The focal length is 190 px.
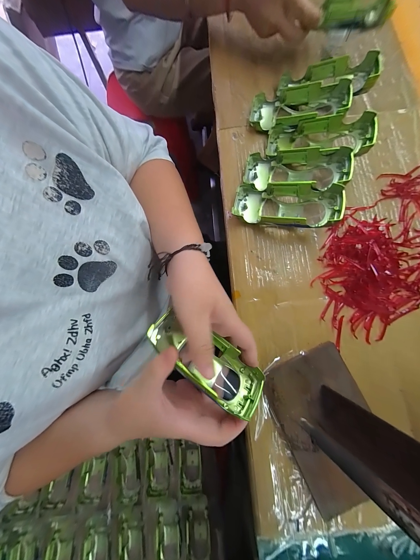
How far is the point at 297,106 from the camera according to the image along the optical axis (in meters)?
0.297

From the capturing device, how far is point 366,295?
239mm

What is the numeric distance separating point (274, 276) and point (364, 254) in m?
0.119

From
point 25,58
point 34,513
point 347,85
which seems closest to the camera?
point 25,58

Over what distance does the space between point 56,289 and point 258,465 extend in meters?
0.293

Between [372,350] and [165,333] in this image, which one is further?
[372,350]

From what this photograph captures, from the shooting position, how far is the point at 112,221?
0.702 feet

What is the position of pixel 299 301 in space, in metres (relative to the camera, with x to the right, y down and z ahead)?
(0.118, 0.028, 0.248)

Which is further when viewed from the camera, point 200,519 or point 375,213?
point 200,519

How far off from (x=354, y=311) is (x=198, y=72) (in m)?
0.735

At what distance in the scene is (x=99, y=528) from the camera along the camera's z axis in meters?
0.444

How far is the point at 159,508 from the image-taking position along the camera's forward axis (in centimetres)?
44.3

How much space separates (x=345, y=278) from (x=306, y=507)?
10.34 inches

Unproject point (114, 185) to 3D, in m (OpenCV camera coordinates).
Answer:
(-0.105, -0.104, 0.207)

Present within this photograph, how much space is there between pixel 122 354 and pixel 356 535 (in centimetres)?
32.9

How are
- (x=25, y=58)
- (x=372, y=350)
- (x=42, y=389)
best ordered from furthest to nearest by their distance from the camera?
(x=372, y=350), (x=42, y=389), (x=25, y=58)

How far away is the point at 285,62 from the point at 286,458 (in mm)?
614

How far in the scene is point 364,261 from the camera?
243 mm

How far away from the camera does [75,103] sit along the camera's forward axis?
18.4 cm

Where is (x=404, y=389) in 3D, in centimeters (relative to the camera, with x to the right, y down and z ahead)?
(23.0, 12.9, 22.2)

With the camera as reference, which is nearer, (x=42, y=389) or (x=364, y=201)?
(x=42, y=389)

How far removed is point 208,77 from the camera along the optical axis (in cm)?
53.2

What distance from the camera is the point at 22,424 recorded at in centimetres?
19.0
